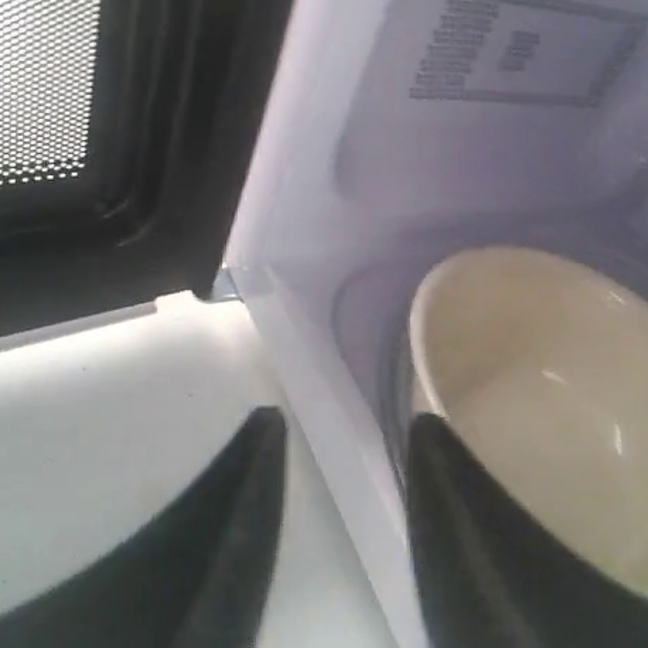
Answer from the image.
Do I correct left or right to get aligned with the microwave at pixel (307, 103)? left
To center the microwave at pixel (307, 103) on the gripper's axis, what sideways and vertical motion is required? It's 1.2 centimeters to the left and 4.2 centimeters up in the gripper's frame.
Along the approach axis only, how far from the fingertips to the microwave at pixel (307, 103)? 16.7 centimeters in the pointing direction.
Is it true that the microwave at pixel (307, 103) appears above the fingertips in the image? Yes.
